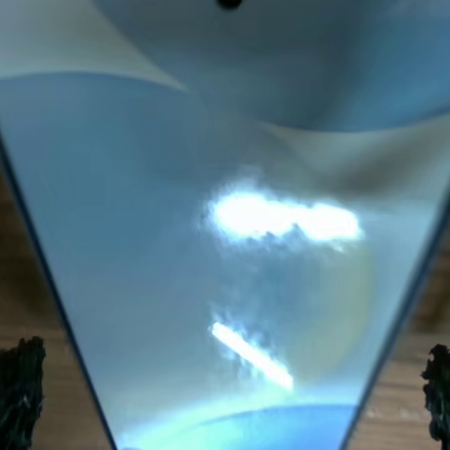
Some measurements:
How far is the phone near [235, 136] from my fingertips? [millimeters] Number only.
58
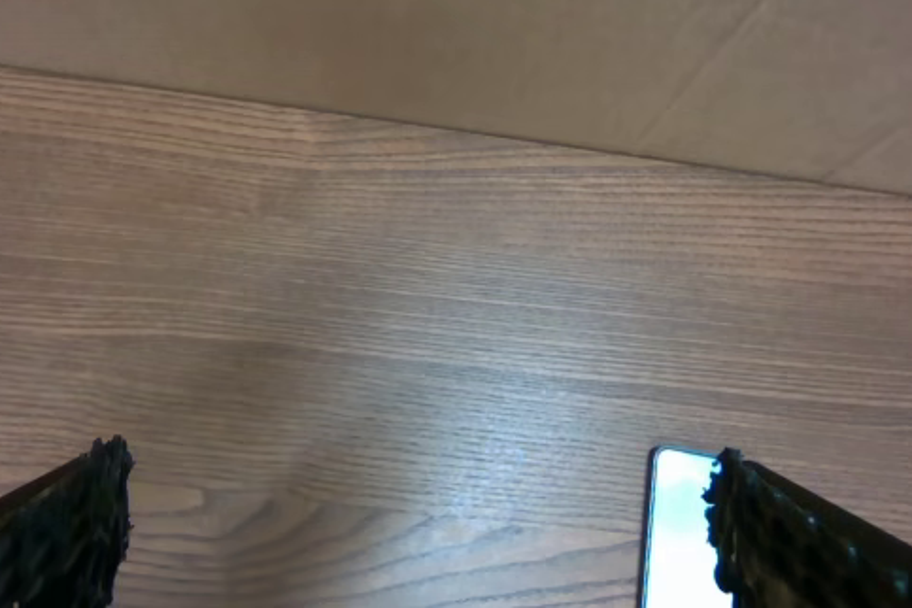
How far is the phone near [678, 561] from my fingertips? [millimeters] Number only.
335
